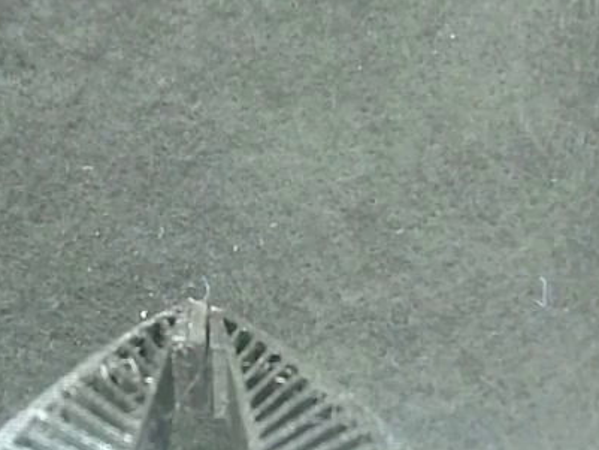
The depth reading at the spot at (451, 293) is 14.0 cm.
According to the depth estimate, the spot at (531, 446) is 13.8 cm from the camera.
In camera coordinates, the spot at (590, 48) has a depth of 14.5 cm.
